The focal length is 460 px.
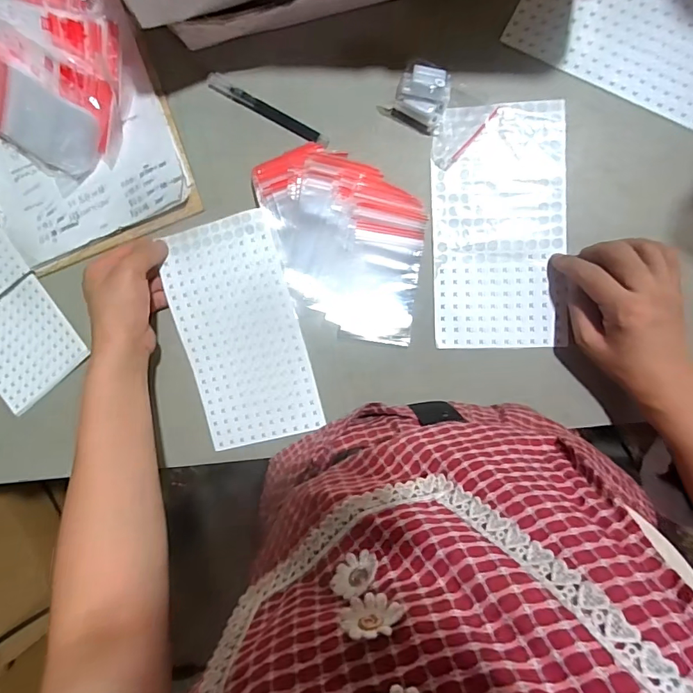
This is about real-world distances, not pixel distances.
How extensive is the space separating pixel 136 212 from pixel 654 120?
0.513 meters

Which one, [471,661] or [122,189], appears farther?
[122,189]

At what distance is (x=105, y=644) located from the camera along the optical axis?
33.1 centimetres

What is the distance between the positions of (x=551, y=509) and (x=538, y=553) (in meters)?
0.026

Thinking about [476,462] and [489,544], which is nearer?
[489,544]

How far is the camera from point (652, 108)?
1.370 feet

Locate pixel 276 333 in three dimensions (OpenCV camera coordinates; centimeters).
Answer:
(-7.3, -1.6, 47.2)

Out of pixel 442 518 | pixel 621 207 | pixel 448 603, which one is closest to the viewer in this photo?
pixel 448 603

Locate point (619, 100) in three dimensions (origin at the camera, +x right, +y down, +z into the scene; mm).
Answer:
(255, -232, 416)

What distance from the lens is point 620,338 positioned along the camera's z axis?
0.376 meters

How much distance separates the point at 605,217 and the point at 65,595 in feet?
1.810

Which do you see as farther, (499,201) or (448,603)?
(499,201)

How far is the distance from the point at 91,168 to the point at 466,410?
1.473 feet

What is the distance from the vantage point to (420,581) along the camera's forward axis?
0.764 feet

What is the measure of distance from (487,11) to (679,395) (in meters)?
0.388

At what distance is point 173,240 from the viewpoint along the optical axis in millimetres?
462

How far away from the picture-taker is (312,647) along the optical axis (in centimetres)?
21.3

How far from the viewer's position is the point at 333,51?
1.426 feet

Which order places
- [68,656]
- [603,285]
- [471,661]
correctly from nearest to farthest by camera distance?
[471,661]
[68,656]
[603,285]

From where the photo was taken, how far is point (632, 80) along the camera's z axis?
0.418 meters

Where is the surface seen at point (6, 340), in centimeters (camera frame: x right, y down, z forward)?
(-38.1, -0.9, 50.7)

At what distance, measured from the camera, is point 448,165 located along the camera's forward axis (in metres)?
0.439

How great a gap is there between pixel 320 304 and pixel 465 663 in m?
0.322
